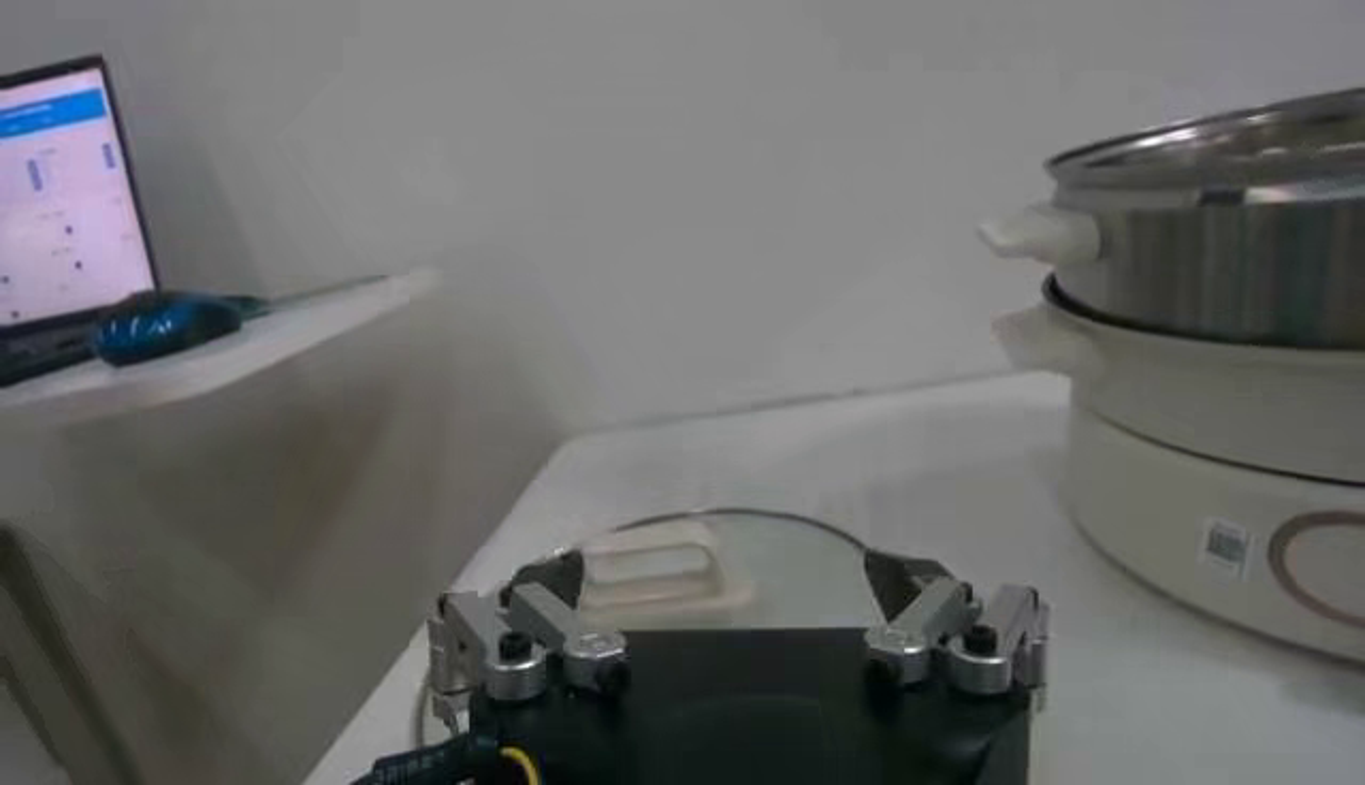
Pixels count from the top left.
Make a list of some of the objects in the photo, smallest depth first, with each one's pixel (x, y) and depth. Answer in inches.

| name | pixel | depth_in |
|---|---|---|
| stainless steel steamer pot | [1248, 225] | 10.3 |
| white electric cooker | [1203, 312] | 11.4 |
| blue computer mouse | [143, 327] | 16.5 |
| laptop | [73, 244] | 26.8 |

